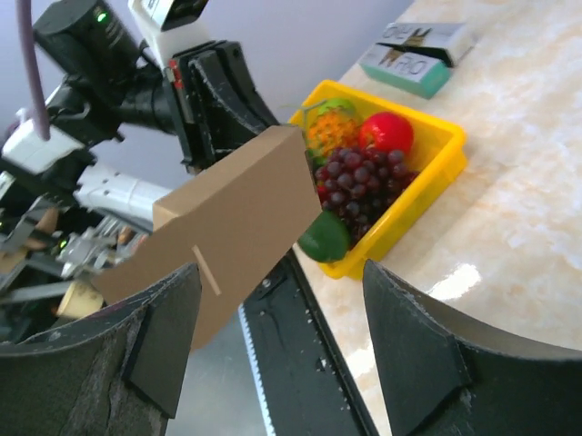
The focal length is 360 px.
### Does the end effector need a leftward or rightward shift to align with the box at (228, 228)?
Left.

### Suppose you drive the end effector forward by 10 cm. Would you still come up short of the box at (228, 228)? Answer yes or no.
No.

